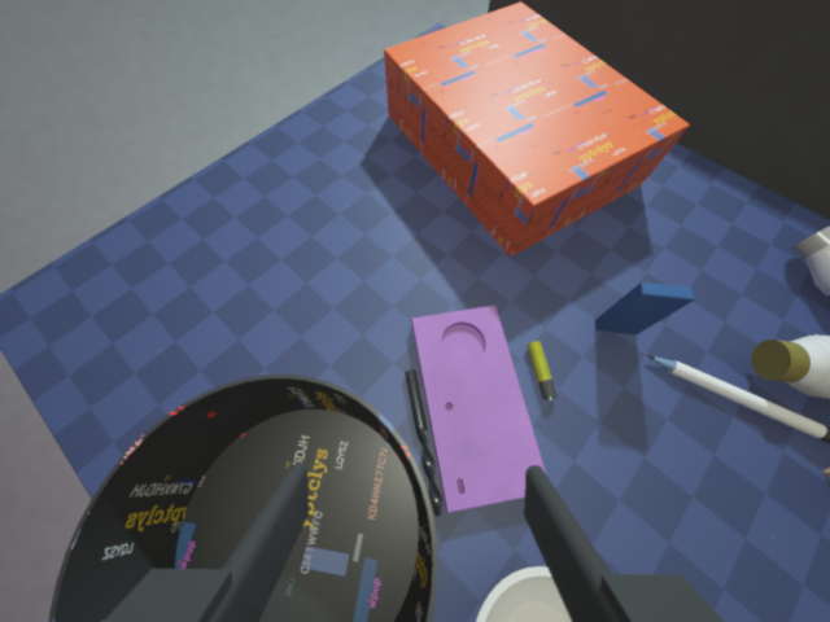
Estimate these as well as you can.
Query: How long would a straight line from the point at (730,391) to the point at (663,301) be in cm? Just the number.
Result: 9.8
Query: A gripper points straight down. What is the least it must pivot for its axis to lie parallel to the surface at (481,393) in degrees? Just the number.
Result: 90
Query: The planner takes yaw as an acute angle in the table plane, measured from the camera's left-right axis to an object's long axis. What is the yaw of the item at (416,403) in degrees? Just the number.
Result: 79
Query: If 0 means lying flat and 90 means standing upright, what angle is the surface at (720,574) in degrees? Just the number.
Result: 0
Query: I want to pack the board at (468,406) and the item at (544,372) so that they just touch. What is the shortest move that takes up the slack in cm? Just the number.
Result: 1.7
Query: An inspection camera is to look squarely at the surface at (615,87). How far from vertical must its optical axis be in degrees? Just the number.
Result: 0
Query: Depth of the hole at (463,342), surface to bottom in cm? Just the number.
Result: 0.5
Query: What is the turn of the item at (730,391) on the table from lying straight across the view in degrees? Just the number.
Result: 28
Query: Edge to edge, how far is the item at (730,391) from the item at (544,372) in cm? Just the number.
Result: 8.1
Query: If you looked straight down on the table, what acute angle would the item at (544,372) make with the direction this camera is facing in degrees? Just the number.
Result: 9
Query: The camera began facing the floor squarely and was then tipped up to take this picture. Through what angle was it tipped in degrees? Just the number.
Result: 25
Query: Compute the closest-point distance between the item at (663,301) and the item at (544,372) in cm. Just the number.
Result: 5.1
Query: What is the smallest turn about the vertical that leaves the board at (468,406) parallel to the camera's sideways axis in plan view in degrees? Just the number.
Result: 80
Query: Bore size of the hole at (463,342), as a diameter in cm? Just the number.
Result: 3.5
